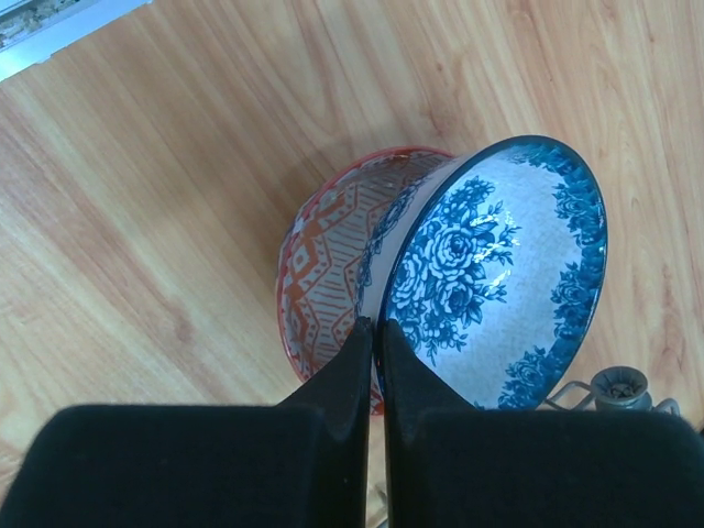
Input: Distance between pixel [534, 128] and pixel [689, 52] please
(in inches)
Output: 7 in
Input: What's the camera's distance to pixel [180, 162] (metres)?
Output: 0.20 m
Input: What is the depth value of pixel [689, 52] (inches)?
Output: 13 in
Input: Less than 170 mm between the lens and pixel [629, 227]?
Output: no
